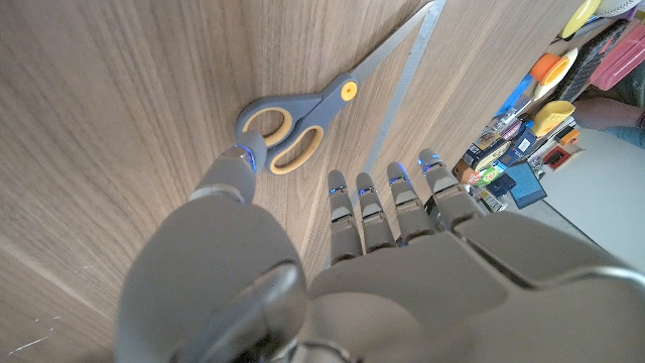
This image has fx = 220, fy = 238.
Estimate the true distance between pixel (586, 116) and pixel (163, 32). Use m. No need to be exact.
1.47 metres
Estimate the true distance between pixel (106, 321) and pixel (157, 75). Use m. No need to be exact.
0.33 metres
Estimate the true distance between pixel (117, 171) and pixel (307, 170). Use m. No need to be exact.
0.17 metres
What's the camera depth reading for pixel (307, 170), in m? No need to be exact.
0.27 metres
Pixel (586, 116) vs pixel (106, 321), which is nearer the lens?
pixel (106, 321)
distance camera pixel (532, 183)
Use m. No need to be exact.
1.23 metres
Looking at this photo, would you say pixel (117, 171) is nearer to the camera than pixel (157, 75)? Write 1 for yes and 0 for no.
0
